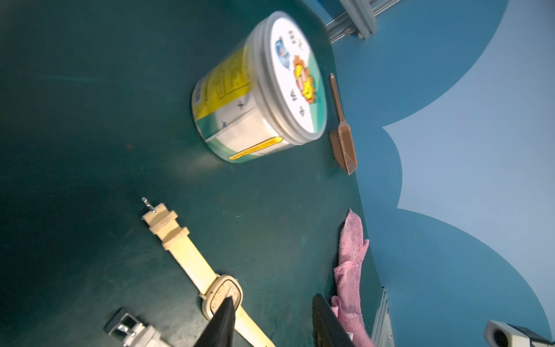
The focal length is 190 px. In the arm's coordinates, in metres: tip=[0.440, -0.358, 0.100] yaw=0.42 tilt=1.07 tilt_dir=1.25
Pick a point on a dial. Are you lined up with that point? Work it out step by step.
Dial: pixel (218, 290)
Spot straight below the gripper: (189, 279)
Gap right in the image ≈ 0.026 m
Gap up in the image ≈ -0.011 m
Image right, in the arm's axes = (cos(yaw), sin(yaw)) = (cos(0.42), sin(0.42)) = (0.913, 0.408)
Image up, in the arm's axes = (-sin(yaw), cos(yaw)) = (-0.408, 0.913)
Move = gap right * image right + gap up * image up = 0.026 * (0.913, 0.408) + (-0.011) * (-0.408, 0.913) = (0.028, 0.001) m
Goal = tip + move = (0.440, -0.358) + (0.028, 0.001) = (0.468, -0.357) m
Length of the move = sqrt(0.028^2 + 0.001^2) = 0.028 m
Lined up (within 0.02 m)? 0.028 >= 0.02, so no
